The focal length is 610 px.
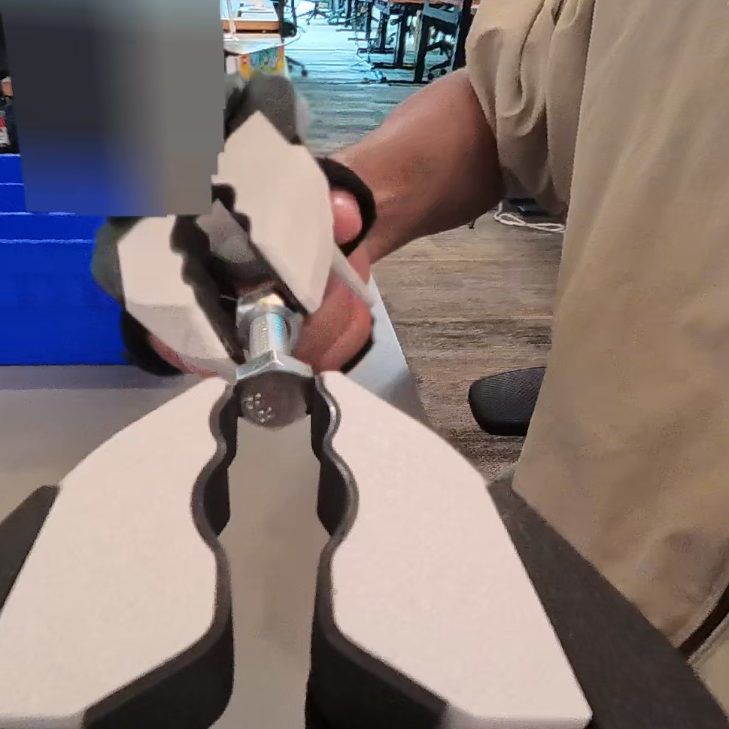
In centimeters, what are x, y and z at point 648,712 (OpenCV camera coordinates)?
(2.9, 3.7, 6.4)

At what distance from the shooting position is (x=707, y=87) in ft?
1.02

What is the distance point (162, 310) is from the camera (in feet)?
0.55

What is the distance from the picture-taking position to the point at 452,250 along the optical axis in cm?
270.9

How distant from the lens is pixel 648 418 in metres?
0.32

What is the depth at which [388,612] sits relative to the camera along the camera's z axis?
72 mm

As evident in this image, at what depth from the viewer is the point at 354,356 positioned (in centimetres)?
29.1

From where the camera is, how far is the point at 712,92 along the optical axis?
309 millimetres

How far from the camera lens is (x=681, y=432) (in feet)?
1.00

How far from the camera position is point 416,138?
43.1 cm
